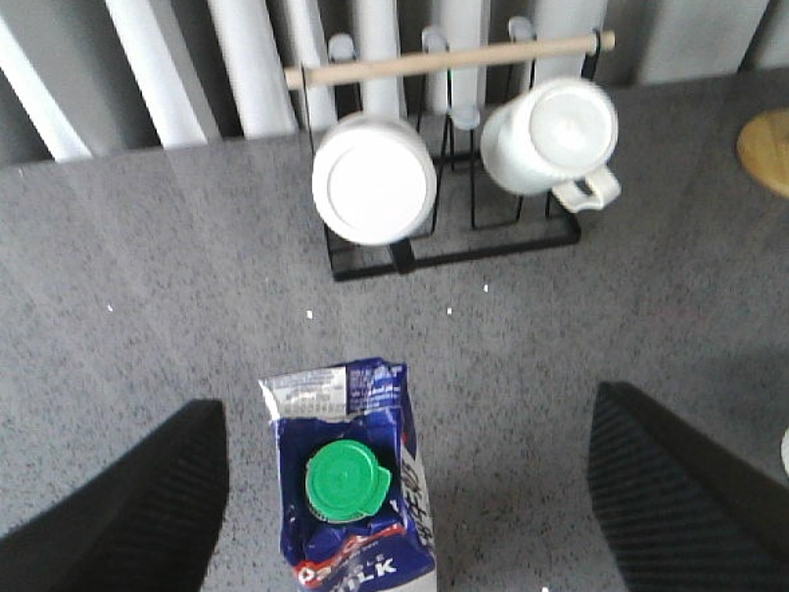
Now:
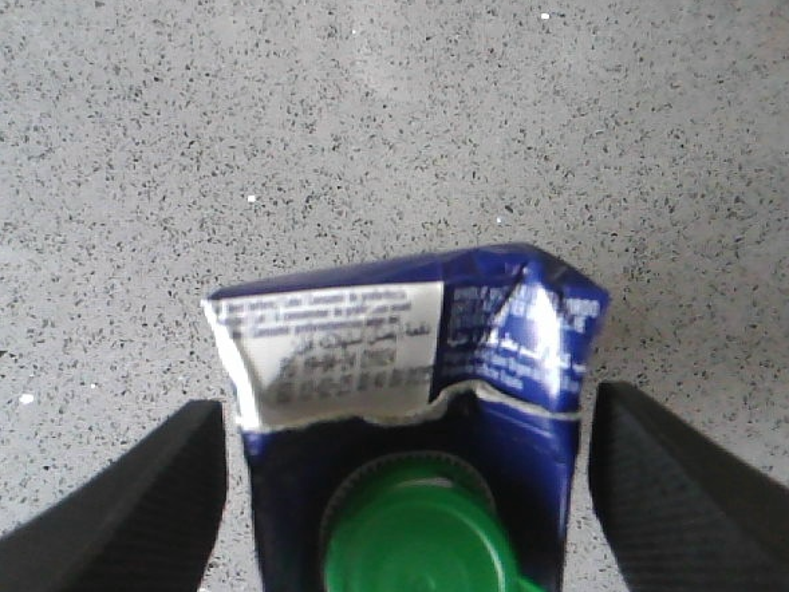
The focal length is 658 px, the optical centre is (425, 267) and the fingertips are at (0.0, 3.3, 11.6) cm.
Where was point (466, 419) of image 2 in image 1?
[361, 426]
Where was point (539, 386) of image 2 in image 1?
[384, 400]
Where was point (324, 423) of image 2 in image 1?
[302, 418]
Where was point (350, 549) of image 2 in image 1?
[314, 466]
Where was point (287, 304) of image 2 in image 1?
[288, 377]
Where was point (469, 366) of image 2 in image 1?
[361, 405]
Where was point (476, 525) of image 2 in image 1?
[362, 451]
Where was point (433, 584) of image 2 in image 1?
[346, 475]
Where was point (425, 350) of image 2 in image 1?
[341, 395]
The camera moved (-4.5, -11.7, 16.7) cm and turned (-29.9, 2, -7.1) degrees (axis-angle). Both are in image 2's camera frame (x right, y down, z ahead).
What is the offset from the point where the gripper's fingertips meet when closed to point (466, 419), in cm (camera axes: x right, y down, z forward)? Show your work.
Match in image 1: (361, 426)
Lens distortion: small
Without the rotation = (361, 426) rotated by (29.9, -2, 7.1) degrees = (338, 64)
Disparity in y = 64 − 419 = -355 px
Pixels from centre = 64 − 267 = -203 px
Depth = (focal length × move down − pixels from centre × move ahead) / disparity = (658 × (-11.7) − (-203) × 16.7) / (-355) = (-7698.6 − (-3390.1)) / (-355) = -4308.5 / (-355) = 12.1 cm
Right of the camera = (x − centre x) × depth / focal length = (466 − 425) × 12.1 / 658 = 0.8 cm
Down from the camera = (y − centre y) × depth / focal length = (419 − 267) × 12.1 / 658 = 2.8 cm
Offset = (right, down, depth) − fingertips = (0.8, 2.8, 12.1) − (0.0, 3.3, 11.6) = (0.8, -0.5, 0.5) cm
Would closing now pinch that exact spot? maybe
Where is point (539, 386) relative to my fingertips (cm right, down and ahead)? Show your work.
Match in image 1: (384, 400)
Lens distortion: small
Without the rotation = (384, 400) rotated by (29.9, -2, 7.1) degrees = (364, 40)
Disparity in y = 40 − 386 = -346 px
Pixels from centre = 40 − 267 = -227 px
Depth = (focal length × move down − pixels from centre × move ahead) / disparity = (658 × (-11.7) − (-227) × 16.7) / (-346) = (-7698.6 − (-3790.9)) / (-346) = -3907.7 / (-346) = 11.3 cm
Right of the camera = (x − centre x) × depth / focal length = (539 − 425) × 11.3 / 658 = 2.0 cm
Down from the camera = (y − centre y) × depth / focal length = (386 − 267) × 11.3 / 658 = 2.0 cm
Offset = (right, down, depth) − fingertips = (2.0, 2.0, 11.3) − (0.0, 3.3, 11.6) = (2.0, -1.3, -0.3) cm
Would closing now pinch that exact spot? maybe
